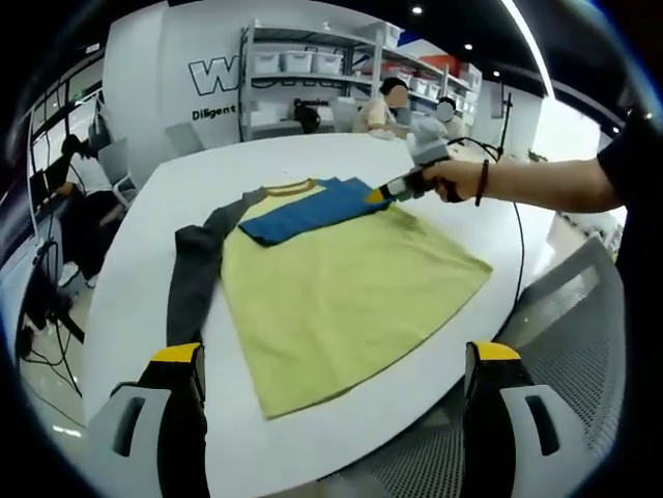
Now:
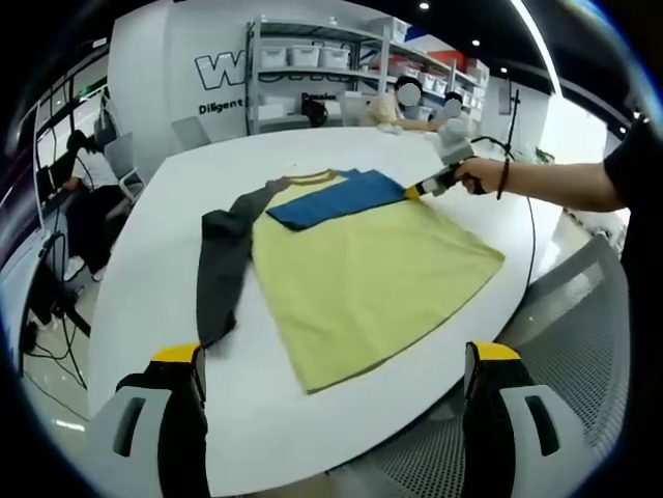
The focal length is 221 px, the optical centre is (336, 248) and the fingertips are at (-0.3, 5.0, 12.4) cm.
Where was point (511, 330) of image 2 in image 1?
[503, 338]
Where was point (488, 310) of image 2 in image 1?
[473, 325]
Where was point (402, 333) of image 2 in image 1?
[372, 358]
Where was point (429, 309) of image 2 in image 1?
[405, 330]
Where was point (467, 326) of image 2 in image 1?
[450, 343]
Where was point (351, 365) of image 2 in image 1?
[314, 392]
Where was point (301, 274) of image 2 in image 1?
[273, 291]
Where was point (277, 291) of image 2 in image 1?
[244, 311]
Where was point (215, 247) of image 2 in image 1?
[187, 264]
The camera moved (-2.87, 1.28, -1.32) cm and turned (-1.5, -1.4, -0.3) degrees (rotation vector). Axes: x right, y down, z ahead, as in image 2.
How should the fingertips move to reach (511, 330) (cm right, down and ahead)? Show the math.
Same point in image 1: (503, 338)
Lens distortion: too large to triangulate
Estimated depth ≈ 20.4 cm
Right of the camera ≈ 22.7 cm
Down from the camera ≈ 10.6 cm
From the fingertips = (right, down, depth) − fingertips = (22.7, 10.6, 20.4) − (-0.3, 5.0, 12.4) = (23.0, 5.6, 8.0) cm
If I closed now, would that point be between the fingertips? no
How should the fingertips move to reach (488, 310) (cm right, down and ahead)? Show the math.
Same point in image 1: (473, 325)
Lens distortion: too large to triangulate
Estimated depth ≈ 22.8 cm
Right of the camera ≈ 19.7 cm
Down from the camera ≈ 8.0 cm
From the fingertips = (right, down, depth) − fingertips = (19.7, 8.0, 22.8) − (-0.3, 5.0, 12.4) = (20.0, 3.0, 10.4) cm
If I closed now, would that point be between the fingertips? no
